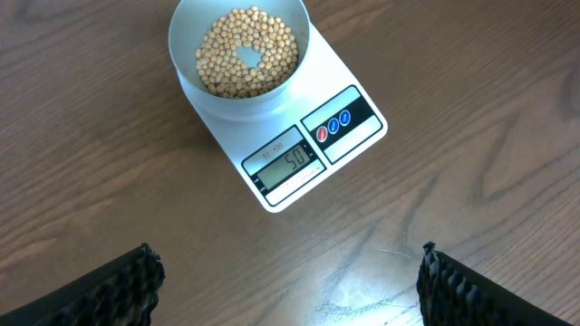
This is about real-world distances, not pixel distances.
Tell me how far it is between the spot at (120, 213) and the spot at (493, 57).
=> roughly 44.0 centimetres
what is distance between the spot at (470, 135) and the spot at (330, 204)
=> roughly 16.9 centimetres
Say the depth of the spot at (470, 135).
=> roughly 31.4 centimetres
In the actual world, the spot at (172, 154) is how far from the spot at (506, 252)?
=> roughly 35.9 centimetres
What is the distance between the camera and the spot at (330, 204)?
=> roughly 30.5 centimetres
